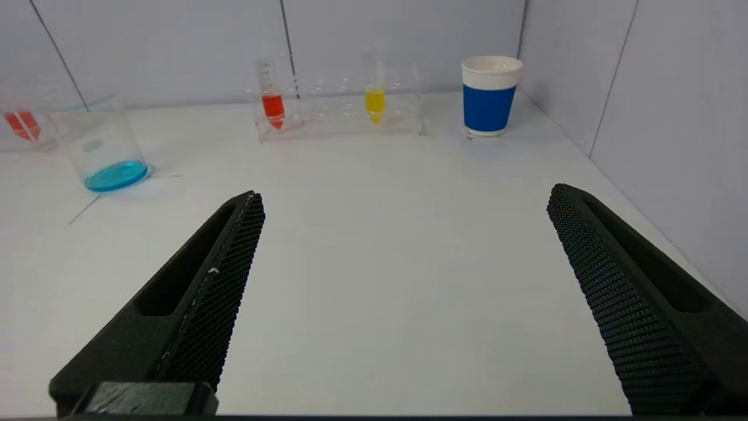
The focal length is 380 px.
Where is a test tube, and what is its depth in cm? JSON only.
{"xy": [266, 66], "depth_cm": 50.6}
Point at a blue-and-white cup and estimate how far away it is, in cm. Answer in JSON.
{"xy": [492, 72], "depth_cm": 46.7}
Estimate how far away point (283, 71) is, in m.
0.67
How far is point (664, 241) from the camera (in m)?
0.34
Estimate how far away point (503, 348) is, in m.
0.26
